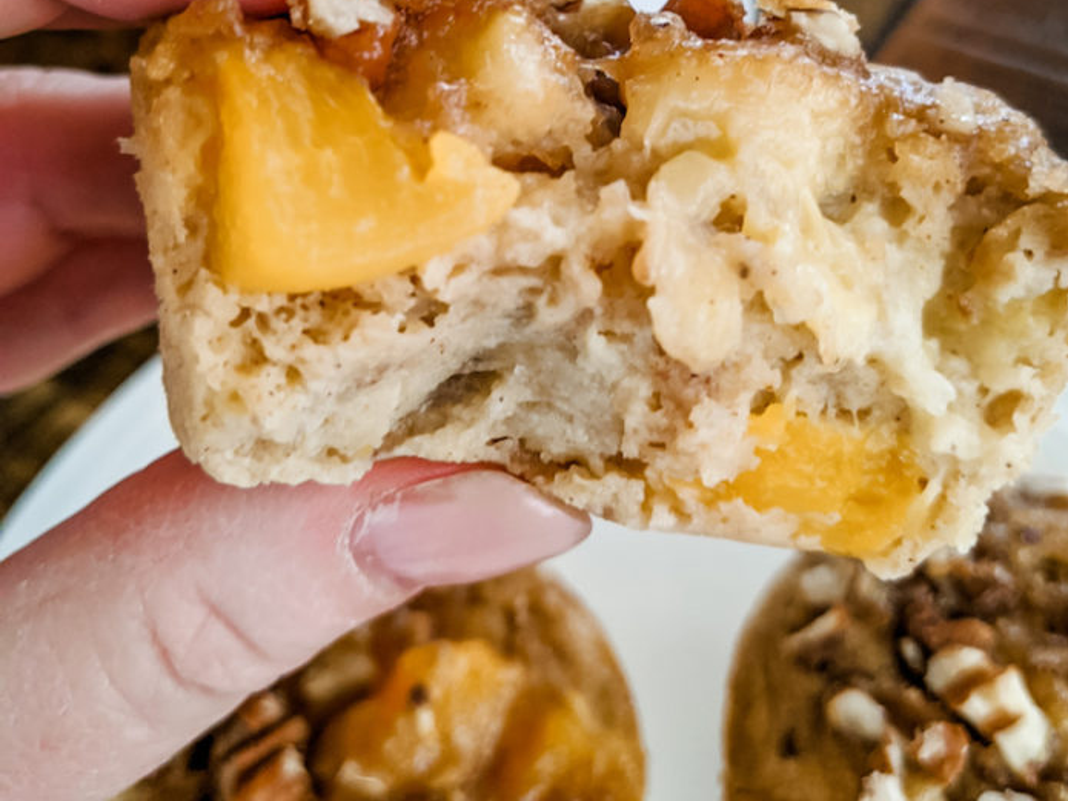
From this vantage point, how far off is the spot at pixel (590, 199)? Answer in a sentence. That's 154 millimetres.
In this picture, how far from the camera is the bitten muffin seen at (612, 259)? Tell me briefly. 153 millimetres from the camera.
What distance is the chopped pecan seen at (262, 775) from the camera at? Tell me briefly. Depth: 188 millimetres.
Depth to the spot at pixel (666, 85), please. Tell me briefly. 155 millimetres.
